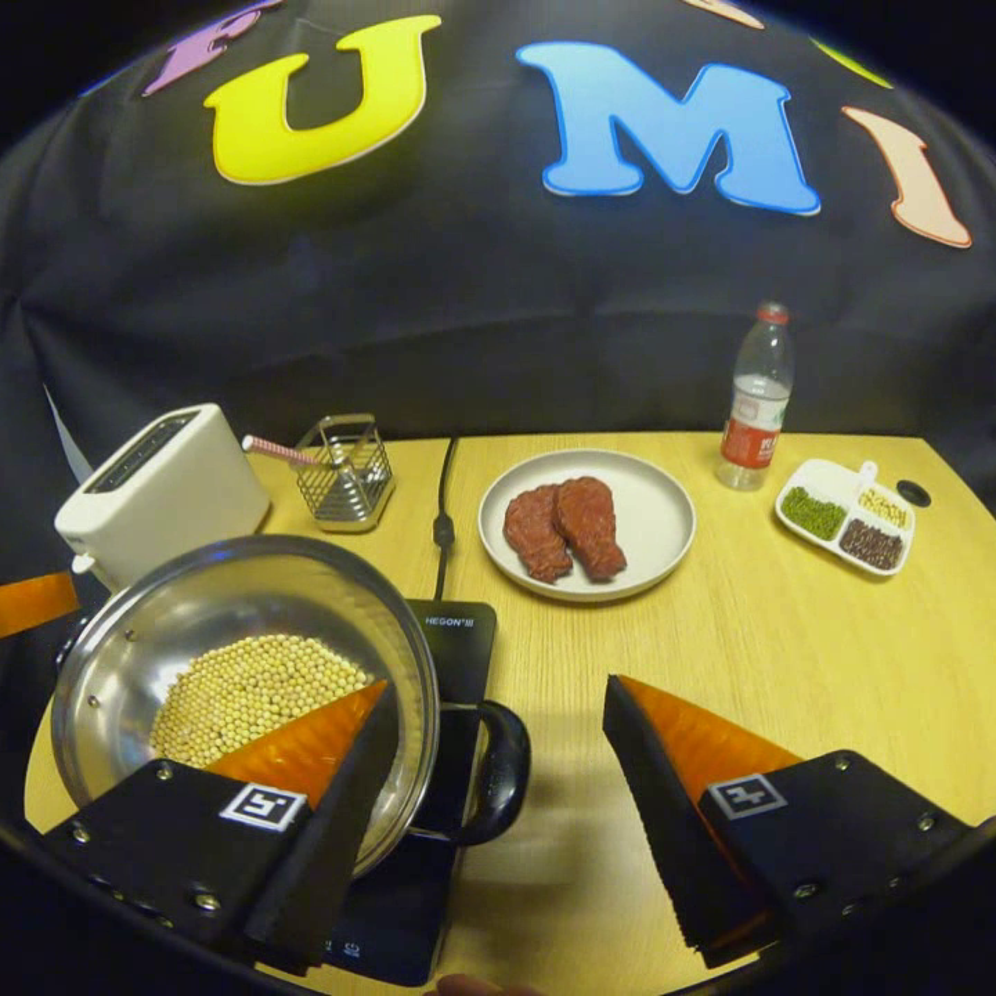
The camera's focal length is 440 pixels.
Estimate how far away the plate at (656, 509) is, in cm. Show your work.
Physical span: about 21.2 cm
Opposite edges: (477, 525), (695, 525)
Apparent span = 695 - 477 = 218 px
Distance from the camera = focal length * physical span / apparent span = 440 * 21.2 / 218 = 42.8 cm
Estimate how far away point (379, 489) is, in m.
0.48
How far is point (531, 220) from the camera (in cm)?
39.8
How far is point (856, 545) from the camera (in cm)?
32.7
